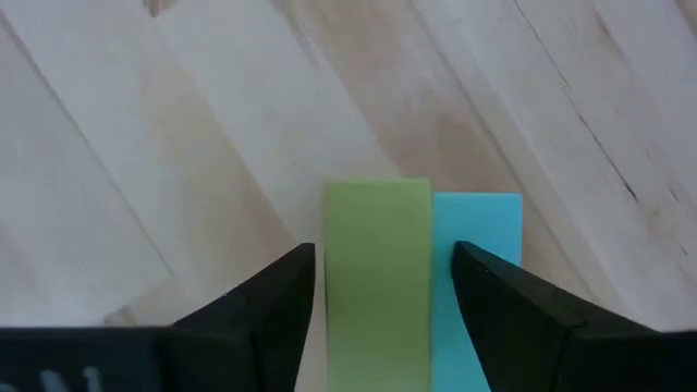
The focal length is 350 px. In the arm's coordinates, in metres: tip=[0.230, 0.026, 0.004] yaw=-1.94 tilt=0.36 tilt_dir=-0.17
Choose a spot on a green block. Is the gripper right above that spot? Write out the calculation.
Green block: pixel (378, 261)
Going straight down, the gripper lands at: (387, 259)
Gap right in the picture ≈ -0.004 m
Gap up in the picture ≈ 0.001 m
Picture right, in the arm's axes = (cos(yaw), sin(yaw)) = (cos(-1.94), sin(-1.94)) = (-0.361, -0.933)
Picture up, in the arm's axes = (-sin(yaw), cos(yaw)) = (0.933, -0.361)
Move = gap right * picture right + gap up * picture up = -0.004 * (-0.361, -0.933) + 0.001 * (0.933, -0.361) = (0.002, 0.003) m
New position = tip + move = (0.230, 0.026) + (0.002, 0.003) = (0.232, 0.029) m
Distance to move = sqrt(0.002^2 + 0.003^2) = 0.004 m
Lined up (within 0.02 m)? 0.004 < 0.02, so yes
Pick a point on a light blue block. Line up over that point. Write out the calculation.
Light blue block: pixel (479, 222)
Going straight down, the gripper lands at: (387, 259)
Gap right in the picture ≈ 0.028 m
Gap up in the picture ≈ 0.012 m
Picture right, in the arm's axes = (cos(yaw), sin(yaw)) = (cos(-1.94), sin(-1.94)) = (-0.361, -0.933)
Picture up, in the arm's axes = (-sin(yaw), cos(yaw)) = (0.933, -0.361)
Move = gap right * picture right + gap up * picture up = 0.028 * (-0.361, -0.933) + 0.012 * (0.933, -0.361) = (0.001, -0.030) m
New position = tip + move = (0.230, 0.026) + (0.001, -0.030) = (0.231, -0.004) m
Distance to move = sqrt(0.001^2 + (-0.030)^2) = 0.030 m
Lined up already (within 0.02 m)? 0.030 >= 0.02, so no
